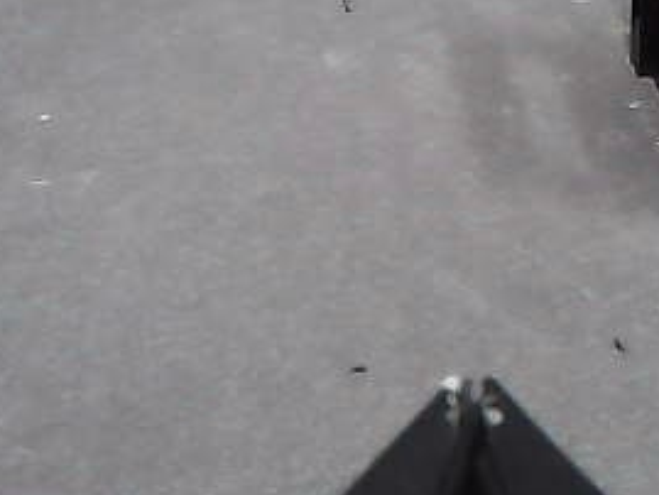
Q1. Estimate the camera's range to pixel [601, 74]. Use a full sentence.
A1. From the viewpoint of this photo, pixel [601, 74] is 42.3 centimeters away.

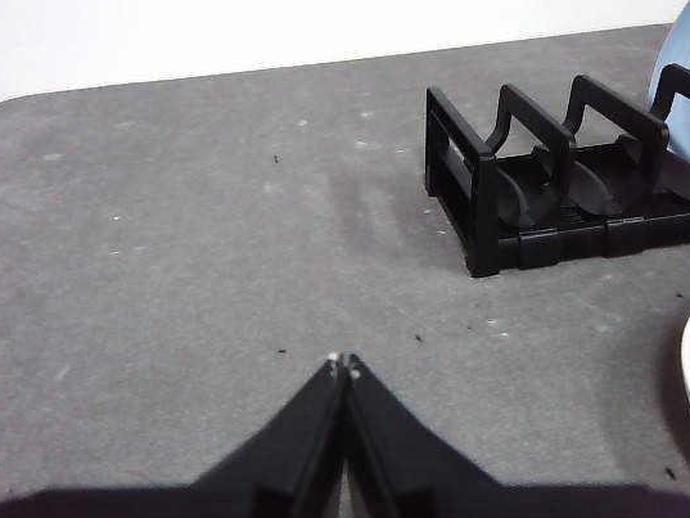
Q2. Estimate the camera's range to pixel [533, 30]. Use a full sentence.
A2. From the viewpoint of this photo, pixel [533, 30] is 74.8 centimeters away.

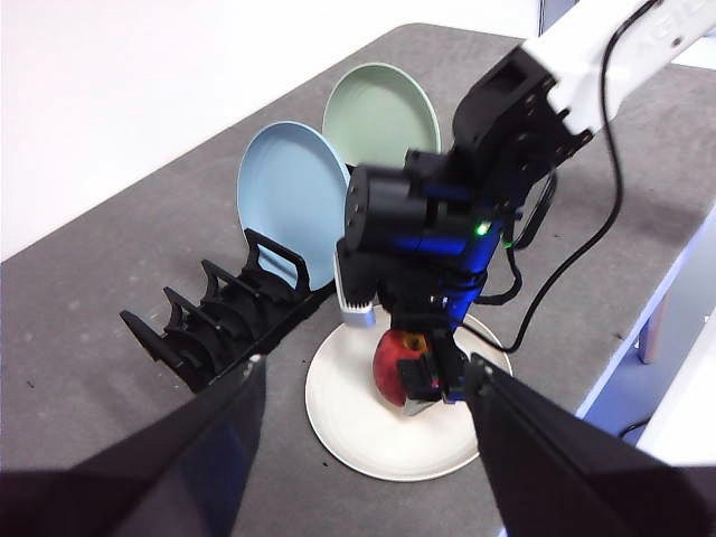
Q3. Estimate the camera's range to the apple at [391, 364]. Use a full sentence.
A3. From the viewpoint of this photo, the apple at [391, 364] is 46.1 centimeters away.

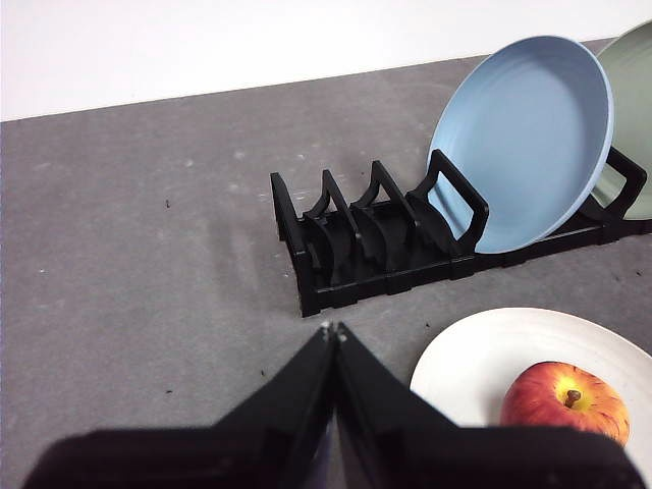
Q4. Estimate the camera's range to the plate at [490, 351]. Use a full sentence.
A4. From the viewpoint of this photo, the plate at [490, 351] is 37.2 centimeters away.

